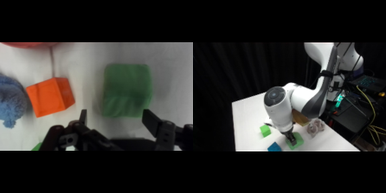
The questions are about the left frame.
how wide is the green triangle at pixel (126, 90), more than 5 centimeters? yes
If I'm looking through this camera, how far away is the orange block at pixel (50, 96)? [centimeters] Somewhere near 17.1 centimeters.
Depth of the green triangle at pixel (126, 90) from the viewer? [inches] It's about 6.1 inches away.
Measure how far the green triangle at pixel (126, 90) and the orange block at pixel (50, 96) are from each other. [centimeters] Looks like 12.1 centimeters.
